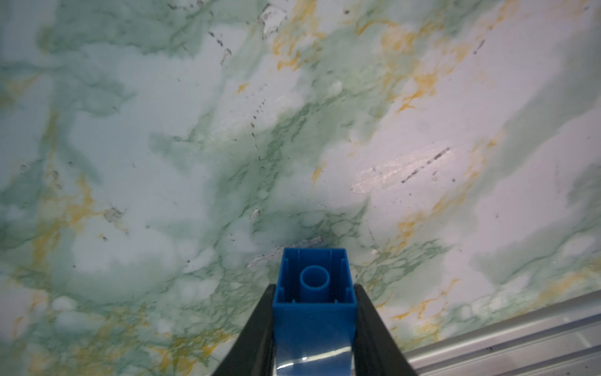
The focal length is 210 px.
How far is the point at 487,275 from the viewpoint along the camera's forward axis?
0.128m

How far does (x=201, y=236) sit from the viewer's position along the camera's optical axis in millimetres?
116

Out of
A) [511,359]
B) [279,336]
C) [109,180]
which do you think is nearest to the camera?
[279,336]

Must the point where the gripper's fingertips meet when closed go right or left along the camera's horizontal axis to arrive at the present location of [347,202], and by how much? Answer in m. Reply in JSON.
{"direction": "right", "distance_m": 0.019}

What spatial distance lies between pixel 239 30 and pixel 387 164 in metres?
0.088

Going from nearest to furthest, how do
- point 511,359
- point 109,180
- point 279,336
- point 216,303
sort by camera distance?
point 279,336
point 109,180
point 216,303
point 511,359

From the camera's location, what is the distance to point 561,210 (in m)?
0.117

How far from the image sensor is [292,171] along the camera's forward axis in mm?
107

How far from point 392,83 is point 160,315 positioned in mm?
182

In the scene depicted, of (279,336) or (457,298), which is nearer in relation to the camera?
(279,336)

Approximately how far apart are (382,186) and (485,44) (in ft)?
0.240

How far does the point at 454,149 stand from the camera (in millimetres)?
105

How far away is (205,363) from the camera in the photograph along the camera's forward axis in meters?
0.144

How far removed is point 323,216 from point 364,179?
0.028 meters

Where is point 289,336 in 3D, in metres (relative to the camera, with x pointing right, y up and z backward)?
(-0.009, -0.057, -0.080)

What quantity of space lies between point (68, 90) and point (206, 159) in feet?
0.209

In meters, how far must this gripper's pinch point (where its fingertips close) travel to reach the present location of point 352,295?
0.021

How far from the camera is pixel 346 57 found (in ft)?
0.302

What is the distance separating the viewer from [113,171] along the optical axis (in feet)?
0.342

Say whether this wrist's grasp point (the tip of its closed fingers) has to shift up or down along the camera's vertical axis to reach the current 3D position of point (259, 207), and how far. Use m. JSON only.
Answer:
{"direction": "up", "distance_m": 0.035}

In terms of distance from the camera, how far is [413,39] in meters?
0.091

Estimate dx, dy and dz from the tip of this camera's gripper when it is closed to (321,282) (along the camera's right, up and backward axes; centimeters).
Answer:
(0.5, 0.5, -0.2)

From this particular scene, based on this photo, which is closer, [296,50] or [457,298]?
[296,50]

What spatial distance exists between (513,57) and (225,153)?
13.9 cm

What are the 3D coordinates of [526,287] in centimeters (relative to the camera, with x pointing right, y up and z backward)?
(13.3, -6.7, -13.2)

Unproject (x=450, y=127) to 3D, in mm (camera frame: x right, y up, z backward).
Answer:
(66, 21, -102)

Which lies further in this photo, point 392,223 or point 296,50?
point 392,223
